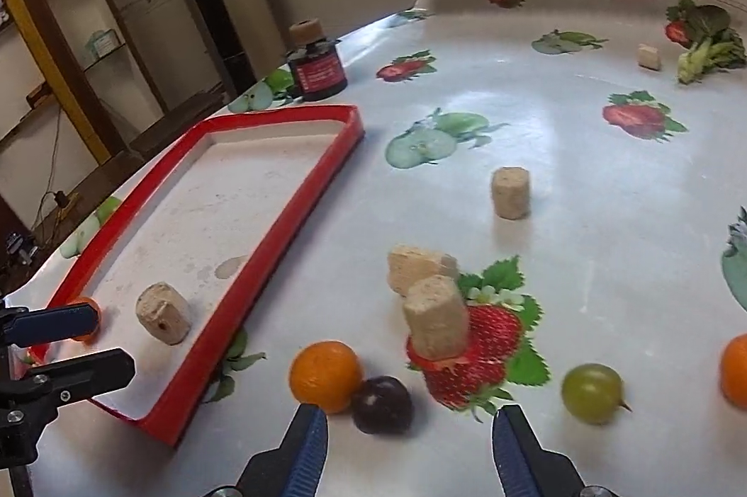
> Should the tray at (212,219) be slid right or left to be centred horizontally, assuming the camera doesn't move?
right
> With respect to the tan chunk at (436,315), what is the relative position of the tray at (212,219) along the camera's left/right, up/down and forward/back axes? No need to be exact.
left: 176 millimeters, up: 75 millimeters, forward: 140 millimeters
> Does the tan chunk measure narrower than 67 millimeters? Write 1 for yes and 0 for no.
1
